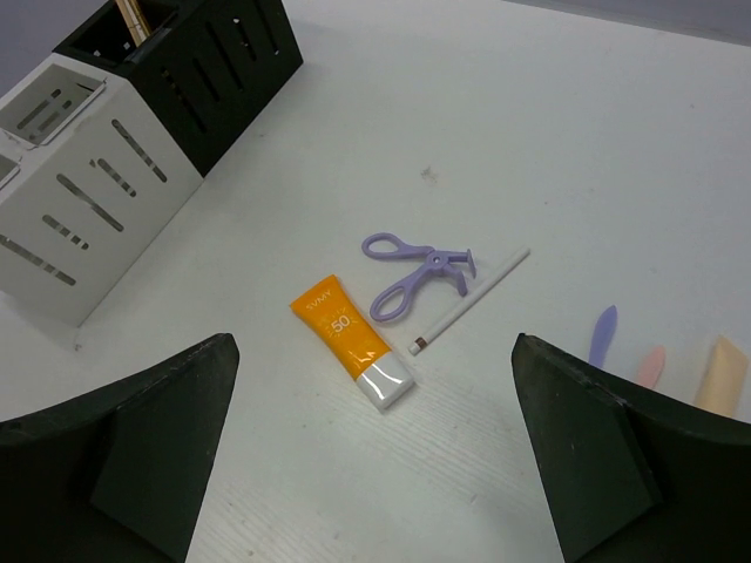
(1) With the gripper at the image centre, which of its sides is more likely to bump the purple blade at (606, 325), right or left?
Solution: right
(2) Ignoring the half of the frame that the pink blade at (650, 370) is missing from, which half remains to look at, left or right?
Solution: right
